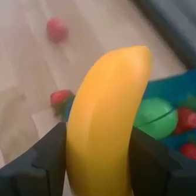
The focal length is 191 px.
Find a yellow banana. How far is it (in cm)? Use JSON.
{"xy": [107, 126], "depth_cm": 7.9}
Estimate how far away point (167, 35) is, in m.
0.317
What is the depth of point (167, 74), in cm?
29.2
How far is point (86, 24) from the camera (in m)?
0.328
